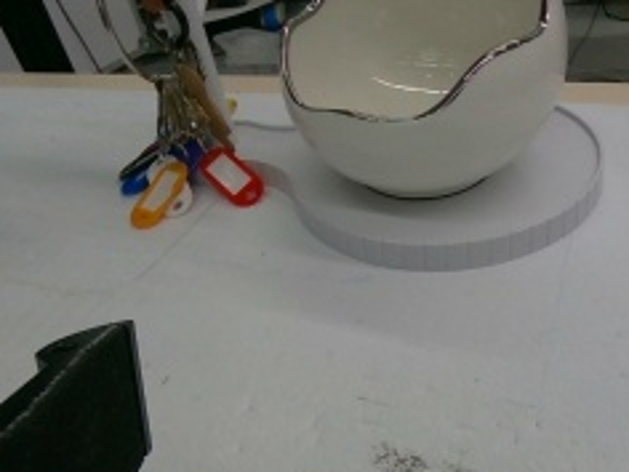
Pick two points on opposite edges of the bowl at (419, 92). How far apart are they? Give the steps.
Real size ~ 12.0 cm
Edge pixels: (286, 100), (555, 100)
Apparent size = 555 - 286 = 269 px
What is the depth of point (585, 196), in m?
0.279
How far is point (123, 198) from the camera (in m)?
0.364
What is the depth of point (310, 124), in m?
0.260
